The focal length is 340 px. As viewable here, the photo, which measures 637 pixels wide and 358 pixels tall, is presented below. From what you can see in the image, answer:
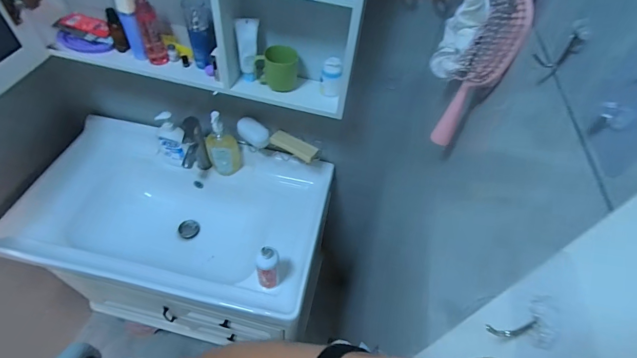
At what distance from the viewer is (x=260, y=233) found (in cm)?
108.2

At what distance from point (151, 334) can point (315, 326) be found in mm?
775

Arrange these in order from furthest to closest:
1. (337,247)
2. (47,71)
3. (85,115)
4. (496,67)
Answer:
(337,247), (85,115), (47,71), (496,67)

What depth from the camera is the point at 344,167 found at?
1.389 m

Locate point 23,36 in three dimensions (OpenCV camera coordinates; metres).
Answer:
(-0.664, -0.322, 0.763)

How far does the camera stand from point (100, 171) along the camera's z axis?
108.9 cm

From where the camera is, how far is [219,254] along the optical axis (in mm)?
1135

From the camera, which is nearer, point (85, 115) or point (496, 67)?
point (496, 67)

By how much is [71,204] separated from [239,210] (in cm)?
50.6

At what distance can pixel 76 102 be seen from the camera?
109.1 centimetres

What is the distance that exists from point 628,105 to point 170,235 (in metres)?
1.176

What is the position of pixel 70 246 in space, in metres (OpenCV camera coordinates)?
(-0.754, 0.207, 1.029)

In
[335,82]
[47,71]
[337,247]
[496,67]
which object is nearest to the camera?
[496,67]

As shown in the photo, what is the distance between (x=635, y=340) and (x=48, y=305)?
1814 millimetres

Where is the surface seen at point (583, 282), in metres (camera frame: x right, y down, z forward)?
(0.114, 0.045, 0.145)

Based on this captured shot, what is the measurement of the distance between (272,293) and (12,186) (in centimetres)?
96.0

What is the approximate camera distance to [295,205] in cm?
104.6

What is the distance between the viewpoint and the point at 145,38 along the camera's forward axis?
78.9cm

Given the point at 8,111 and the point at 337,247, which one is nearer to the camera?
the point at 8,111

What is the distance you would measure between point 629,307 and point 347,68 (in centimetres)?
62.6

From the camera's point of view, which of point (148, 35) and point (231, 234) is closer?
point (148, 35)

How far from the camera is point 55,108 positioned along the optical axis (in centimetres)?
101.3

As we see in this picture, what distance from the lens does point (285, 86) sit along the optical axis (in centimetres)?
79.3
